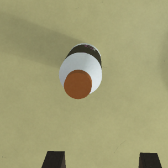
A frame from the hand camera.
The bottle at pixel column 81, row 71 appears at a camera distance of 0.25 metres.
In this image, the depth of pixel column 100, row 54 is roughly 0.37 metres.
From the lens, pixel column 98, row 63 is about 0.28 metres away.
